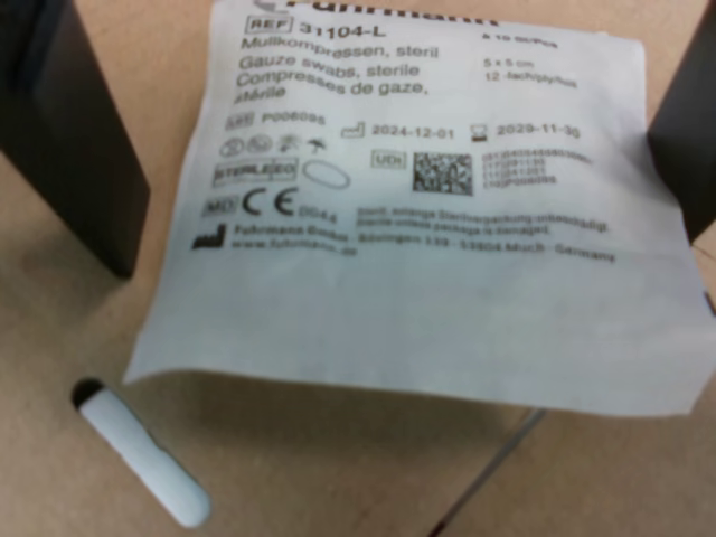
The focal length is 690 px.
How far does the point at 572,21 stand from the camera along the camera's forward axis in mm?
164

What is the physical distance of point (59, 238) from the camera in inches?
4.94

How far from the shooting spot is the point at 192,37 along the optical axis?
15.2 cm

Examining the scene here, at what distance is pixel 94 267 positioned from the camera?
0.12 meters

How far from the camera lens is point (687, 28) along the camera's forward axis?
0.549 feet

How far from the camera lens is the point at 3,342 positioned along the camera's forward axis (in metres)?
0.12
